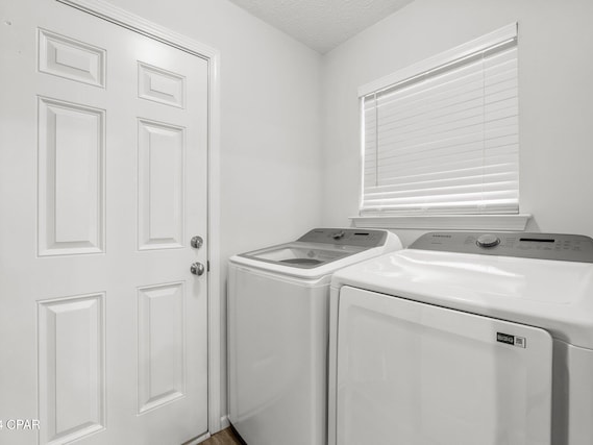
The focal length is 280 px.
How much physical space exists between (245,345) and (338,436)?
58cm

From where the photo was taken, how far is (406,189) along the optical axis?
5.50 feet

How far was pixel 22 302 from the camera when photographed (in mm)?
1047

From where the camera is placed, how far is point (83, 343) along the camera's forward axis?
1.17 meters

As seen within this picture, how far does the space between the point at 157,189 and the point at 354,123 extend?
4.34ft

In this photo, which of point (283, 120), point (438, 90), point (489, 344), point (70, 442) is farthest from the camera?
point (283, 120)

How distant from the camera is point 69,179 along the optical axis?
1143 millimetres

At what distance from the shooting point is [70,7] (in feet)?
3.74

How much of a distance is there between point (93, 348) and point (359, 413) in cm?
110

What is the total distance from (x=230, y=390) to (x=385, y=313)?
3.71 ft

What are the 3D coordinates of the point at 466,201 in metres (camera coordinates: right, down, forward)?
(0.88, -0.11, 1.45)

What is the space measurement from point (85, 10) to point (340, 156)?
1.52 metres

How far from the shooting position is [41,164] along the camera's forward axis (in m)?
1.08

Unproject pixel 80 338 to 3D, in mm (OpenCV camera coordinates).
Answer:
(-889, 476, 1164)

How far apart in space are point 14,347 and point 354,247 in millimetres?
1442

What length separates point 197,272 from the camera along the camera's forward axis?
4.82 ft

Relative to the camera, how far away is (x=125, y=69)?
127 cm

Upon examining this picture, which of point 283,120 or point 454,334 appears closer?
point 454,334

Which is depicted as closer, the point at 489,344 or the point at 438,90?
the point at 489,344

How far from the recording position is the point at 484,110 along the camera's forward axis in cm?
138

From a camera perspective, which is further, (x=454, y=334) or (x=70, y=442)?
(x=70, y=442)

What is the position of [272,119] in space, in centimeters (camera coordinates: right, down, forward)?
(-16, -67, 182)

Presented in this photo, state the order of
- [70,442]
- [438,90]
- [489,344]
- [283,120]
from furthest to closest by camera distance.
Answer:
[283,120], [438,90], [70,442], [489,344]
